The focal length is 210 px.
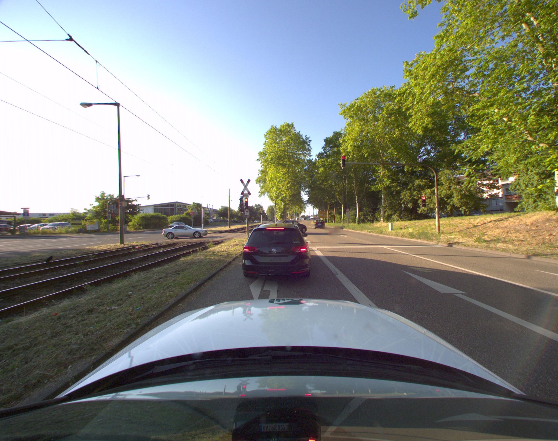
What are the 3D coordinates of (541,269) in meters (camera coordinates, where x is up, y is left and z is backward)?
(-1.45, -7.52, -6.07)

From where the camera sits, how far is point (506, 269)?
6.18 m

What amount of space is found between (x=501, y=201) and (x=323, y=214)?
4320cm

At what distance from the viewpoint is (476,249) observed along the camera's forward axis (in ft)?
33.0

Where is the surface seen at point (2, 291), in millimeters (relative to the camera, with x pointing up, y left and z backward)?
(-1705, 6727, -5005)

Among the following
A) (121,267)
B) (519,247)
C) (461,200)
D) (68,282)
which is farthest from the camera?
(461,200)

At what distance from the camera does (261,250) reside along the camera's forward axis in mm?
4867

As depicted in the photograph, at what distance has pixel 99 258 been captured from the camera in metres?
10.4

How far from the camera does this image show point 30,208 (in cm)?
2892

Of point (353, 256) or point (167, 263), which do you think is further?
point (353, 256)

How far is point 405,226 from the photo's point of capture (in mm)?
20940

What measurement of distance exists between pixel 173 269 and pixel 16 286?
12.5 ft

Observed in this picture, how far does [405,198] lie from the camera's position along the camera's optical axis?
28.0 metres

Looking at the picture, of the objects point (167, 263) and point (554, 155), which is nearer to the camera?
point (167, 263)

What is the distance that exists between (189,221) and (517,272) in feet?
229

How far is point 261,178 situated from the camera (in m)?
58.0

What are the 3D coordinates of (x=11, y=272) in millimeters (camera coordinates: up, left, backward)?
(-1850, 9634, -7410)

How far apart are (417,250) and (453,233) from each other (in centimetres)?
739

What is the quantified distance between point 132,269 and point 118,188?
1027cm

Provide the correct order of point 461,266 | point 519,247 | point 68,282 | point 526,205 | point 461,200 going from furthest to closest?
point 461,200
point 526,205
point 519,247
point 461,266
point 68,282

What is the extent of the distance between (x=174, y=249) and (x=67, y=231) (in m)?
33.0

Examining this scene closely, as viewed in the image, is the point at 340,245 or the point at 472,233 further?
the point at 472,233

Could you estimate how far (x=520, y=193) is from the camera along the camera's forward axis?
1799 cm
